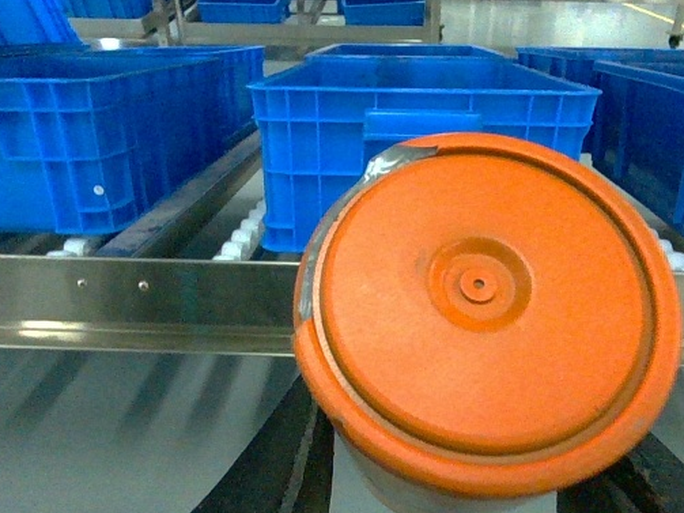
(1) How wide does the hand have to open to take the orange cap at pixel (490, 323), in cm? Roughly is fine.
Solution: approx. 5 cm
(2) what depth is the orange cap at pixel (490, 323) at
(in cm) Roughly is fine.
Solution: approx. 6 cm
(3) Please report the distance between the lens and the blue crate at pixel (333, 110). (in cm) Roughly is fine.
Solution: approx. 48 cm
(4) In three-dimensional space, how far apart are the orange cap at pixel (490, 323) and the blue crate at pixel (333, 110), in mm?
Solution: approx. 440 mm
